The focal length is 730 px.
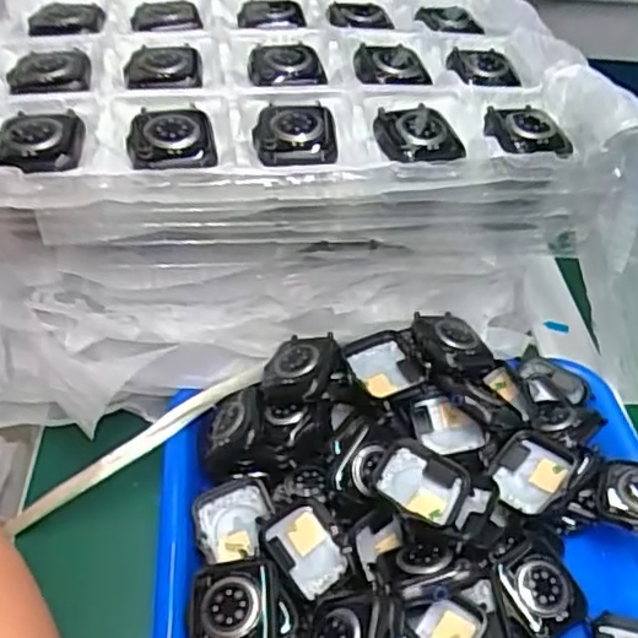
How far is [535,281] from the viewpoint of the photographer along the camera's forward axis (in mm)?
471

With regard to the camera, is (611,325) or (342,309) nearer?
(342,309)

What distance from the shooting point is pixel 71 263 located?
349 mm

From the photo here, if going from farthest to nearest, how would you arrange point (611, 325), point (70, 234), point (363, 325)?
point (611, 325), point (363, 325), point (70, 234)

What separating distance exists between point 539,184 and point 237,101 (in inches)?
6.08

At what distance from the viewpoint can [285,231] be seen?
0.35m

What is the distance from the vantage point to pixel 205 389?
1.292 feet

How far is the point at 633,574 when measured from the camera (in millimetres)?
357

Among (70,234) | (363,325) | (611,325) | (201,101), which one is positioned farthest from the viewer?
(611,325)

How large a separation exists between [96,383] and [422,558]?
171 millimetres

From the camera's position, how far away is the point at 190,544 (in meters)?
0.34

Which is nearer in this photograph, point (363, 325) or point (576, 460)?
point (576, 460)

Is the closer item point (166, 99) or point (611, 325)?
point (166, 99)

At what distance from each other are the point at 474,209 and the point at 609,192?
0.220ft

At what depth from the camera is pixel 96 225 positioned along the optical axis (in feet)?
1.08

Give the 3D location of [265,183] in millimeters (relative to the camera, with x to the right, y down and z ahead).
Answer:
(-24, -60, 328)

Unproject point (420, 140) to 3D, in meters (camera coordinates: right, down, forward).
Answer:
(0.049, -0.087, 0.356)

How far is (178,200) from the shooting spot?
12.77 inches

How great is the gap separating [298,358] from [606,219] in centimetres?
17.4

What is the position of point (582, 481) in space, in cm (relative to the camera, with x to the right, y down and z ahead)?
(13.4, 8.3, 36.6)

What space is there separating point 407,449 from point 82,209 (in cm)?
18.7

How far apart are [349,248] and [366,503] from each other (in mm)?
128

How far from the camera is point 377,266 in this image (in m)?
0.39
